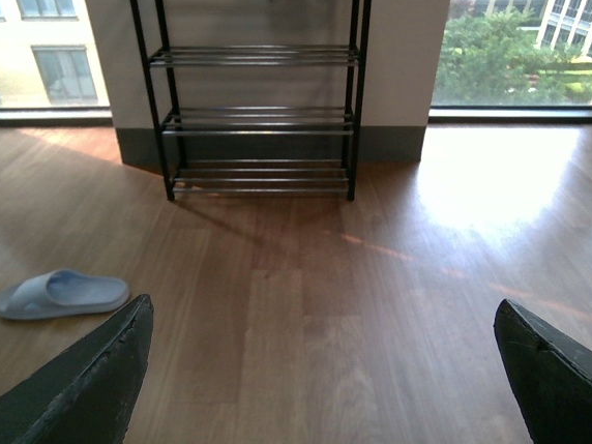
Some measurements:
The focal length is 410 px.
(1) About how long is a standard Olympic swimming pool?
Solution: 50 metres
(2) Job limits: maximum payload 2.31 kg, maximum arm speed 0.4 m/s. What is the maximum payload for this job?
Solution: 2.31 kg
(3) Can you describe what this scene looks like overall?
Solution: It is an indoor space with a brown wood-look floor and large windows letting in daylight. A black metal rack with several shelves stands against the wall, and a light grey-blue slipper lies on the floor at the left. Two dark gripper fingers show at the bottom corners.
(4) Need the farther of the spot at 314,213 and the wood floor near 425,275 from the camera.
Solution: spot at 314,213
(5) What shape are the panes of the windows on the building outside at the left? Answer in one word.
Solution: Rectangular
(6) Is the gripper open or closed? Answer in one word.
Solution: Open
